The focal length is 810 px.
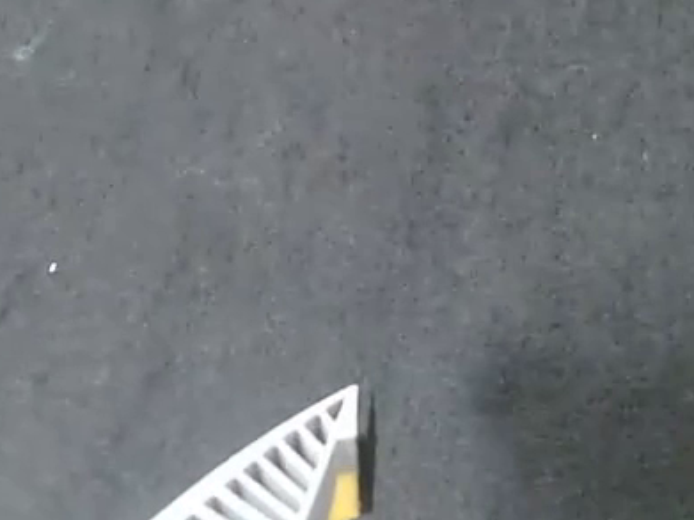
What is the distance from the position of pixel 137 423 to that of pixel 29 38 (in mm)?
91

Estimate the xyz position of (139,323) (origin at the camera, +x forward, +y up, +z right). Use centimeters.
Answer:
(17.2, -1.3, -4.3)

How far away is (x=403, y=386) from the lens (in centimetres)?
14.9

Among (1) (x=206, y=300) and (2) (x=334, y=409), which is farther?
(1) (x=206, y=300)

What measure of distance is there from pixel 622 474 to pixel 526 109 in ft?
0.219

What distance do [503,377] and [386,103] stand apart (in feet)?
0.187

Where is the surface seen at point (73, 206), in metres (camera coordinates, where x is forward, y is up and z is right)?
(0.181, 0.011, -0.059)

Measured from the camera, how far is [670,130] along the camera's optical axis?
0.137 meters

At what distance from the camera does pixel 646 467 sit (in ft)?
0.431

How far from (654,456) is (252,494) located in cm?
6.9

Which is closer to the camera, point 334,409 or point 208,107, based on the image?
point 334,409

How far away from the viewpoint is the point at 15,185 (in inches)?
7.40

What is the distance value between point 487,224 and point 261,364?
0.171 ft

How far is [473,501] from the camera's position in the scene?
5.56 inches

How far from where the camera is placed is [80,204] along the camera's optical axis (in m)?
0.181

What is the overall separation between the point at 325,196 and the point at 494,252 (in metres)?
0.036

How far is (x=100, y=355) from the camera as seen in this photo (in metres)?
0.174

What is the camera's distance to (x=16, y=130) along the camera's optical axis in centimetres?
18.9

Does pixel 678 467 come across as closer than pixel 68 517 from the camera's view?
Yes

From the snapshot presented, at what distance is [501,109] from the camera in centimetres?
14.8

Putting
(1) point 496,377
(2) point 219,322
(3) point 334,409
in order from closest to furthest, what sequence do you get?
(3) point 334,409, (1) point 496,377, (2) point 219,322

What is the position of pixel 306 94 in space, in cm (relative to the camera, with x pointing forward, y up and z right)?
(16.4, 3.3, -0.8)

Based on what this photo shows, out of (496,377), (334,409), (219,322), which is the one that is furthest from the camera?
(219,322)
